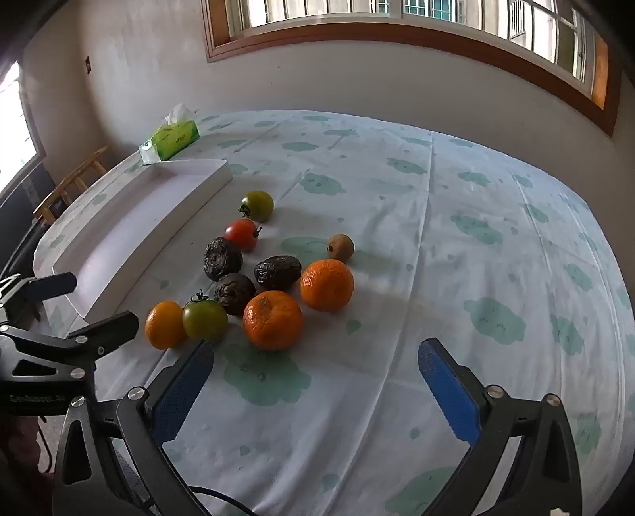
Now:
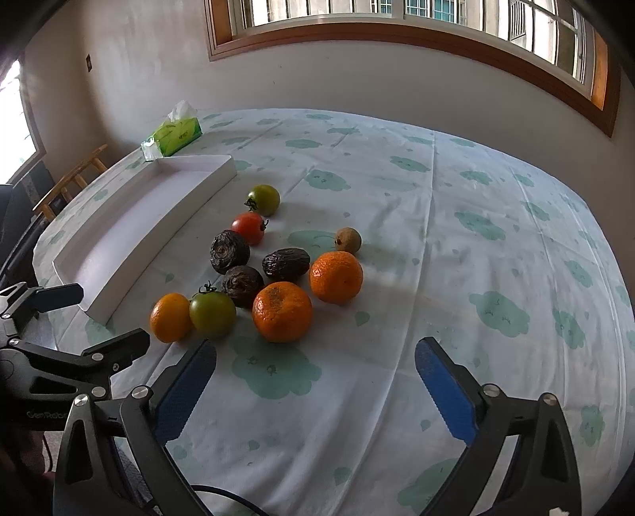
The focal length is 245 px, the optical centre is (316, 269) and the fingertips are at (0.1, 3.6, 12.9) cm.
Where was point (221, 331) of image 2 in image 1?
[213, 339]
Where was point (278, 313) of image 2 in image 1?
[267, 323]
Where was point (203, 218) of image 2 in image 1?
[198, 223]
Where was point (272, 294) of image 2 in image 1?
[261, 303]
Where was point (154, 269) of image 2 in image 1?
[149, 276]
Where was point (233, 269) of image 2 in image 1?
[225, 277]
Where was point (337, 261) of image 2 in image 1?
[327, 270]
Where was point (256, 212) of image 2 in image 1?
[249, 218]
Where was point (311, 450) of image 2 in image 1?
[300, 457]
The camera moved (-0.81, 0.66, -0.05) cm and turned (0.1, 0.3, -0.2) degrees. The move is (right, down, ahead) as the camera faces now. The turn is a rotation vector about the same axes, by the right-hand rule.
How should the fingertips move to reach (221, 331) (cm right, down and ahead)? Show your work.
Match in image 1: (213, 339)
Lens distortion: too large to triangulate
Depth by eye: about 16.4 cm
Right of the camera: about -6.8 cm
Down from the camera: about 4.4 cm
Offset = (right, down, depth) - fingertips = (-6.8, 4.4, 16.4) - (0.1, 3.6, 12.9) = (-6.9, 0.8, 3.5) cm
Between the fingers? no
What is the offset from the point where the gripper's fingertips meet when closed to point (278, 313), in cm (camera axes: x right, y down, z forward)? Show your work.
Match in image 1: (267, 323)
Lens distortion: small
Without the rotation = (267, 323) rotated by (-0.1, -0.3, 0.2) degrees = (265, 323)
Parallax in x = 265 - 278 = -13 px
Pixels from centre = 265 - 316 = -51 px
Depth = (focal length * move right - pixels from centre * move ahead) / parallax = (245 * (-0.81) - (-51) * (-0.05)) / (-13) = (-198.45 - 2.55) / (-13) = -201 / (-13) = 15.5 cm
Right of the camera = (x - centre x) * depth / focal length = (278 - 316) * 15.5 / 245 = -2.4 cm
Down from the camera = (y - centre y) * depth / focal length = (313 - 269) * 15.5 / 245 = 2.8 cm
Offset = (right, down, depth) - fingertips = (-2.4, 2.8, 15.5) - (0.1, 3.6, 12.9) = (-2.5, -0.8, 2.6) cm
Between the fingers? no
